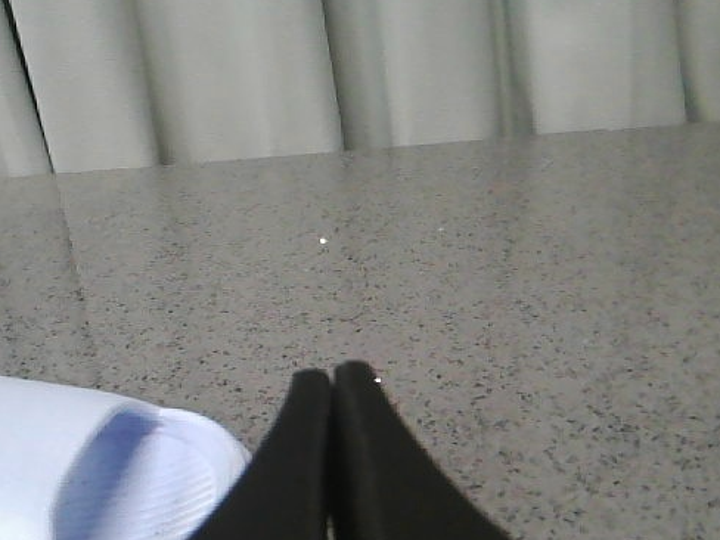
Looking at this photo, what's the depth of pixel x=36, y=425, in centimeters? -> 21.8 cm.
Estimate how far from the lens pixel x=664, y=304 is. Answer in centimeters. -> 33.9 cm.
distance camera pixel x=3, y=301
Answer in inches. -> 16.0 in.
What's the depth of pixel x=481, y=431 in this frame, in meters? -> 0.267 m.
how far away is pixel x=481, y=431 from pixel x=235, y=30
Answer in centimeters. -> 45.0 cm.
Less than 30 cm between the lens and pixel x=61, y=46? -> No.
